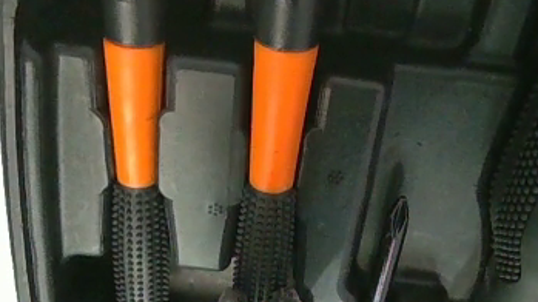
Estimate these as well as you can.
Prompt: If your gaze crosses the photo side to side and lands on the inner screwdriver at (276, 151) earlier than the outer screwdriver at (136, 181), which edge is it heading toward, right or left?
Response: Left.

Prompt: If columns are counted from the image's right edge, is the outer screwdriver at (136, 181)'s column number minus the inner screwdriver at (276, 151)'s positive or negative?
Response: Positive.

